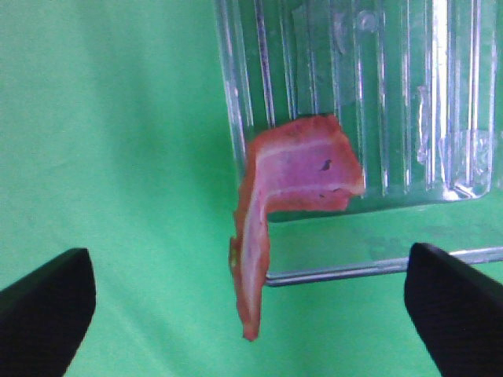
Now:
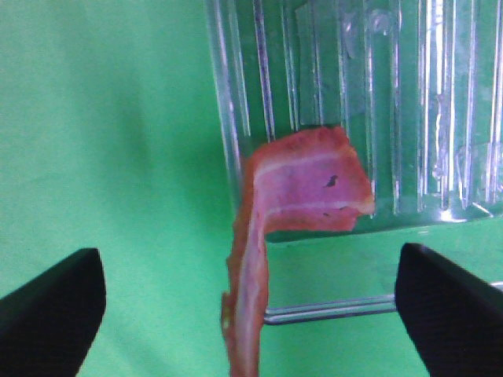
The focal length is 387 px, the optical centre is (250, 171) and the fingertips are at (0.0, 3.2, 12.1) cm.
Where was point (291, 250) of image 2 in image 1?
[290, 227]
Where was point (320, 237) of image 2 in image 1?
[316, 216]
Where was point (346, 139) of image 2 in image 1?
[338, 126]
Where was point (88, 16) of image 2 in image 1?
[111, 17]
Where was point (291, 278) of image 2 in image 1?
[290, 252]
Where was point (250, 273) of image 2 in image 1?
[252, 236]
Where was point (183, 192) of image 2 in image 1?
[192, 176]
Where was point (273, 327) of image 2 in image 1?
[273, 288]
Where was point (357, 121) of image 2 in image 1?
[348, 110]
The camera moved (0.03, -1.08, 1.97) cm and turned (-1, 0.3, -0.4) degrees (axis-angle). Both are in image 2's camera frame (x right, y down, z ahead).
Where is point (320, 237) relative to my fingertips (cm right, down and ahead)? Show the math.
Same point in image 1: (316, 216)
Lens distortion: small
Corrected for the turn = (316, 216) rotated by (1, -0.3, 0.4) degrees = (314, 210)
Disparity in y = 210 − 237 = -27 px
Pixels from centre = 210 − 171 = 39 px
Depth = (focal length × move down − pixels from centre × move ahead) ÷ disparity = (387 × (-1.08) − 39 × 1.97) ÷ (-27) = (-417.96 − 76.83) ÷ (-27) = -494.79 ÷ (-27) = 18.3 cm
Right of the camera = (x − centre x) × depth ÷ focal length = (320 − 250) × 18.3 ÷ 387 = 3.3 cm
Down from the camera = (y − centre y) × depth ÷ focal length = (237 − 171) × 18.3 ÷ 387 = 3.1 cm
Offset = (right, down, depth) − fingertips = (3.3, 3.1, 18.3) − (0.0, 3.2, 12.1) = (3.3, -0.1, 6.2) cm
Is that point where the fingertips would close? no
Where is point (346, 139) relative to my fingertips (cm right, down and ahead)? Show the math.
Same point in image 1: (338, 126)
Lens distortion: small
Corrected for the turn = (338, 126) rotated by (1, -0.3, 0.4) degrees = (336, 120)
Disparity in y = 120 − 139 = -19 px
Pixels from centre = 120 − 171 = -51 px
Depth = (focal length × move down − pixels from centre × move ahead) ÷ disparity = (387 × (-1.08) − (-51) × 1.97) ÷ (-19) = (-417.96 − (-100.47)) ÷ (-19) = -317.49 ÷ (-19) = 16.7 cm
Right of the camera = (x − centre x) × depth ÷ focal length = (346 − 250) × 16.7 ÷ 387 = 4.1 cm
Down from the camera = (y − centre y) × depth ÷ focal length = (139 − 171) × 16.7 ÷ 387 = -1.4 cm
Offset = (right, down, depth) − fingertips = (4.1, -1.4, 16.7) − (0.0, 3.2, 12.1) = (4.1, -4.6, 4.6) cm
Is that point where the fingertips would close? no
